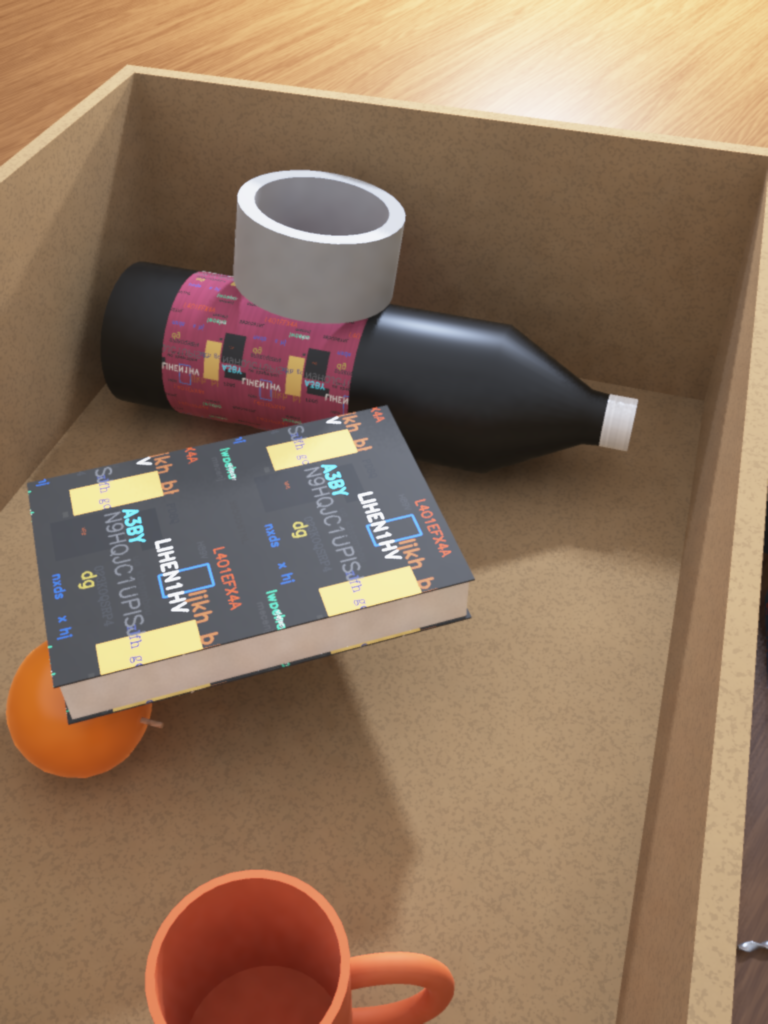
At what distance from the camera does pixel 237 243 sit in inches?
23.26

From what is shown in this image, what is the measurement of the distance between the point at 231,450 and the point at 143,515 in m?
0.055

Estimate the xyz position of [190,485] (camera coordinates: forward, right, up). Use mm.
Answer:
(489, -89, 12)

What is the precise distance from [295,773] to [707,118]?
31.52 inches

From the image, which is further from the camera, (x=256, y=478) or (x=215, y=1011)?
(x=256, y=478)

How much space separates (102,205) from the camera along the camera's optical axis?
25.60 inches

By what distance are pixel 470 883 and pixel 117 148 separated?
0.477 meters

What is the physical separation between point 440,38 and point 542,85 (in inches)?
6.29

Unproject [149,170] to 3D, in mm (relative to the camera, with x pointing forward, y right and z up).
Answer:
(698, -154, 225)

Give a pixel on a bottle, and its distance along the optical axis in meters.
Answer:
[333, 369], 0.594 meters

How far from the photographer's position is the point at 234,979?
41.6 centimetres

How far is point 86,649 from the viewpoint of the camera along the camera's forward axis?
424 millimetres

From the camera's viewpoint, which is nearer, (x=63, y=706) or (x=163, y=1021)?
(x=163, y=1021)

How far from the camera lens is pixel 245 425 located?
648 mm

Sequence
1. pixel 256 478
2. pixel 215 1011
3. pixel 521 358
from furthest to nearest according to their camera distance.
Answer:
pixel 521 358
pixel 256 478
pixel 215 1011

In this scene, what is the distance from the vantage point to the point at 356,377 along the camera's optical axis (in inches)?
23.30

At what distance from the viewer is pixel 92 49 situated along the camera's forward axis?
112.9 centimetres

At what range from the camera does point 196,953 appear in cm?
38.6

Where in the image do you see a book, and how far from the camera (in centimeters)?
(238, 560), 45.7 centimeters
